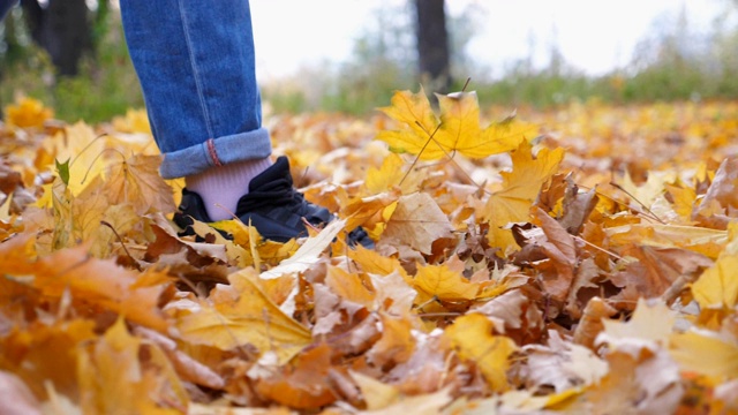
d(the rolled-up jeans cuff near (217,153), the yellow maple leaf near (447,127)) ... 1.0 ft.
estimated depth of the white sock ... 4.8 ft.
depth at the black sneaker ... 4.8 ft.
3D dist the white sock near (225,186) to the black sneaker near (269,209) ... 0.2 ft.
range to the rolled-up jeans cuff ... 4.7 ft.
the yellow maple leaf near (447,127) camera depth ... 4.6 ft.
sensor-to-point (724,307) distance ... 3.5 ft.
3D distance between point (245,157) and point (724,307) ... 2.1 ft.
